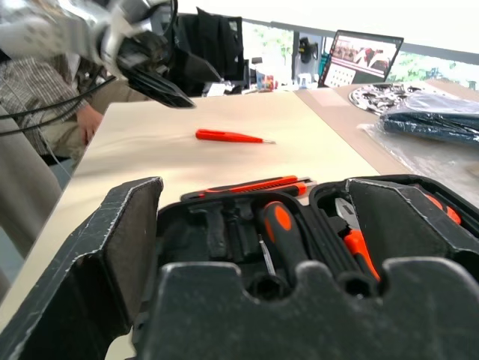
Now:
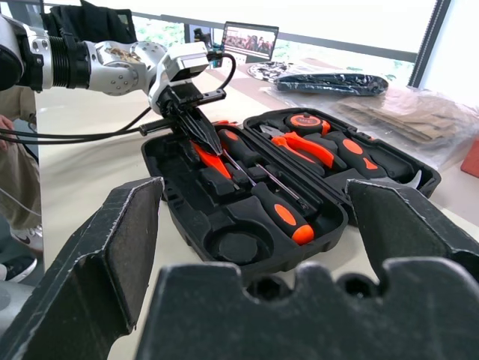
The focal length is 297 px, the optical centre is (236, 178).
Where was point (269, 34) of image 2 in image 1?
[390, 46]
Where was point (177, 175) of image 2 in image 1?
hidden
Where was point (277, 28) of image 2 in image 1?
[401, 39]
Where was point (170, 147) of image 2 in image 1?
[194, 219]
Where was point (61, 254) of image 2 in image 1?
on the gripper
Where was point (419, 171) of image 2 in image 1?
out of view
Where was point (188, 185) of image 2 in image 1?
hidden
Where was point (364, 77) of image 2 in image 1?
out of view
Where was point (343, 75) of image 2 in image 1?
out of view
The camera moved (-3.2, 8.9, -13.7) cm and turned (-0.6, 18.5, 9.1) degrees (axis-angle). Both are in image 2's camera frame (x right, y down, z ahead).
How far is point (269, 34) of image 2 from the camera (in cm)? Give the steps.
In image 1: (390, 46)
Lens distortion: small
Corrected for the turn = (390, 46) rotated by (0.6, -18.5, -9.1) degrees = (263, 41)
Shift in y = 41 - 34 = 7 px, too small to triangulate
Estimated depth ≈ 101.7 cm
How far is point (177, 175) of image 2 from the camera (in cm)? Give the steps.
In image 1: hidden, so can't triangulate
Estimated depth ≈ 35.0 cm
